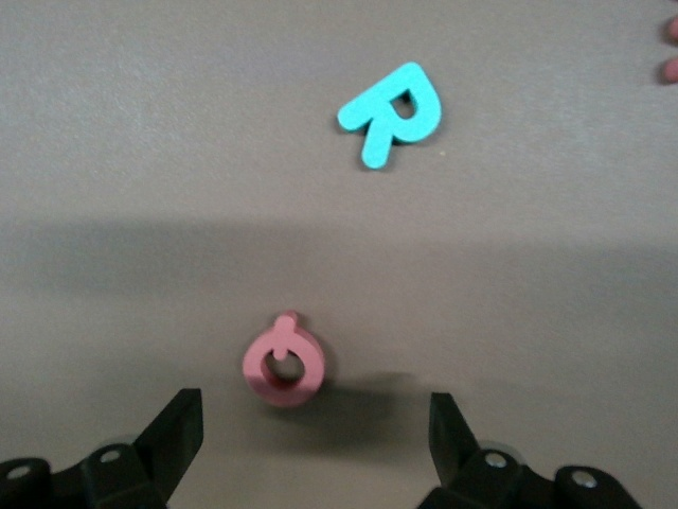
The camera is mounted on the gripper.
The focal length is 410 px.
Prompt: Straight-line distance, the spot at x=87, y=356 to the round pink letter at x=283, y=364? Roughly is fine. Use a full sentence. Write skip for anything that's not in the picture.
Response: Taking depth into account, the spot at x=87, y=356 and the round pink letter at x=283, y=364 are 87 mm apart.

Prompt: Find the distance between the spot at x=282, y=338 and the camera. Roughly is fine. Use a full sentence.
Response: Measured from the camera, the spot at x=282, y=338 is 163 mm away.

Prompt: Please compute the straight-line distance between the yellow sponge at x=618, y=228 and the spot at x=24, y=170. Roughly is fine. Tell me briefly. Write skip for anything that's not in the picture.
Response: skip

Prompt: Camera distance of the spot at x=266, y=450? Roughly is fine. Use a full sentence.
Response: In camera coordinates, the spot at x=266, y=450 has a depth of 179 mm.

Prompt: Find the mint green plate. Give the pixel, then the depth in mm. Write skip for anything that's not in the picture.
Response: skip

